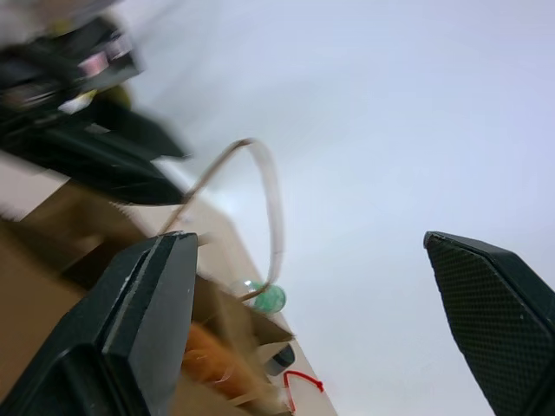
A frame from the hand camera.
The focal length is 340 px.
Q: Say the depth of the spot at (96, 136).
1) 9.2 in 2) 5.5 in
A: 2
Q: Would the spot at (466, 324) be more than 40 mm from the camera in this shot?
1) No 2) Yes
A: 2
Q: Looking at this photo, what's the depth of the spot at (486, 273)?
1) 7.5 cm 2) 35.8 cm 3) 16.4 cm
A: 1
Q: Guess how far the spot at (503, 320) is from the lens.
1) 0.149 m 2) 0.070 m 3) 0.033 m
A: 2
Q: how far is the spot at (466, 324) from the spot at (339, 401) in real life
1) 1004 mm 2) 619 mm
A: 2
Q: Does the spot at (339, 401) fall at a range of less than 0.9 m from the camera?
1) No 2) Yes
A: 2
